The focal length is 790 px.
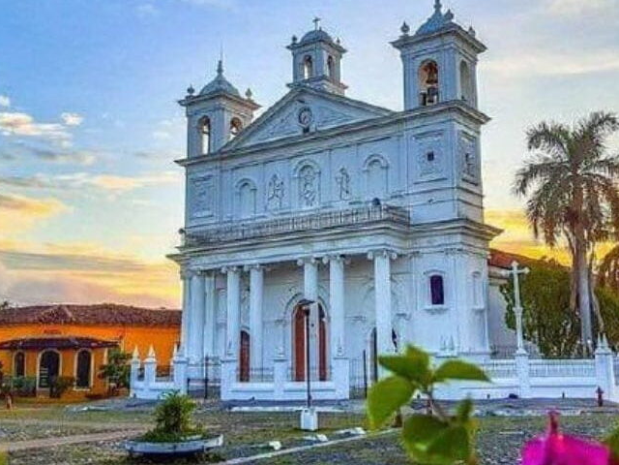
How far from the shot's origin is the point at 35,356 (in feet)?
118

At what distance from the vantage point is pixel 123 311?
134 ft

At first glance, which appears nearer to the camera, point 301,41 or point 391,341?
point 391,341

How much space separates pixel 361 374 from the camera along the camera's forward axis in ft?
83.1

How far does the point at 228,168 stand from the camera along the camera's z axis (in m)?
30.9

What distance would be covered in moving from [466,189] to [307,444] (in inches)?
580

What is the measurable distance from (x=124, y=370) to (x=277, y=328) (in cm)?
909

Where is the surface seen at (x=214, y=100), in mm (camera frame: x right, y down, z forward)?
(-3826, -5307, 31875)

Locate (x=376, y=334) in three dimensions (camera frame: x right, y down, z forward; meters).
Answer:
(2.10, 3.19, 24.69)

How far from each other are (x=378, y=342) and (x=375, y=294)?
1.71m

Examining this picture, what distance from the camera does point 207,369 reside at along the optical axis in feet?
91.1

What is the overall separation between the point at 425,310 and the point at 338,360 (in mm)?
3922

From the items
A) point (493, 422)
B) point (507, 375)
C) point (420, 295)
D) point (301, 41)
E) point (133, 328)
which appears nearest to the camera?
point (493, 422)

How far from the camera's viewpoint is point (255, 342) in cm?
2713

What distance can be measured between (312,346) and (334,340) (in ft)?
7.53

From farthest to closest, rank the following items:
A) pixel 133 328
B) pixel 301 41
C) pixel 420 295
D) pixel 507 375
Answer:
pixel 133 328 > pixel 301 41 > pixel 420 295 > pixel 507 375

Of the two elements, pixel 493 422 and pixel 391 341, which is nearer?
pixel 493 422

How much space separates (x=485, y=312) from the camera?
2511 centimetres

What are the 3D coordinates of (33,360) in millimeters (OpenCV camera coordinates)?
(-12409, 5762, 35863)

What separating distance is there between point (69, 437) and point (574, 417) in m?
9.79

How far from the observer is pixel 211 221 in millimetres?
30890

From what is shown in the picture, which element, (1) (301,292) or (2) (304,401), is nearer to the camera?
(2) (304,401)

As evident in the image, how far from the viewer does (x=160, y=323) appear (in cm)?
4087
